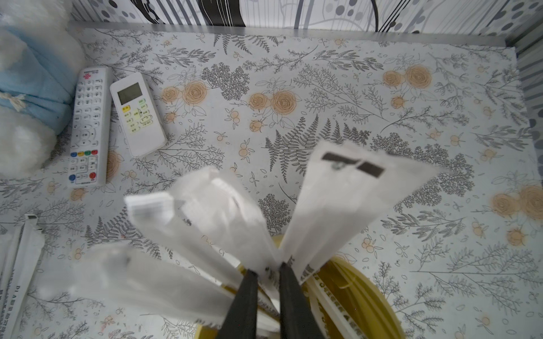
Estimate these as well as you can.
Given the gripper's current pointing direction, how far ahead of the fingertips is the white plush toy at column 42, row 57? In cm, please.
It's 22 cm.
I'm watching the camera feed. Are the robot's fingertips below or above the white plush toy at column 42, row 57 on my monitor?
In the picture, the robot's fingertips are below the white plush toy at column 42, row 57.
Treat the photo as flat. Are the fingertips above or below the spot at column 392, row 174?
The fingertips appear below the spot at column 392, row 174 in the photo.
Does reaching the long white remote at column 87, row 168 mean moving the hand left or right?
Left, judging by the image.
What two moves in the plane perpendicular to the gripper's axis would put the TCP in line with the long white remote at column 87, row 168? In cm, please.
Move 26 cm left and 3 cm down.
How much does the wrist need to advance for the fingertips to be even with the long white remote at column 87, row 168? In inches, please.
Close to 7 in.
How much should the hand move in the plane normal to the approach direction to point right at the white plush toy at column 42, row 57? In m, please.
Shift 0.30 m left and 0.10 m up.
